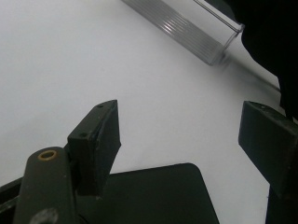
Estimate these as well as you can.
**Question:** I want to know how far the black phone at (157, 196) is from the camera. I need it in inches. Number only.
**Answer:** 6.8

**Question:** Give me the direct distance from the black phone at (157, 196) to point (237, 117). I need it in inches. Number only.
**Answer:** 7.2

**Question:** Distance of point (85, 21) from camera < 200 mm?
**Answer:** No.

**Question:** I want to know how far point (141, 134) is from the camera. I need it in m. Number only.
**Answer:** 0.218

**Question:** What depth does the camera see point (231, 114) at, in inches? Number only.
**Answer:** 11.4

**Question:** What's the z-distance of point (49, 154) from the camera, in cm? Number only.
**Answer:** 7.2

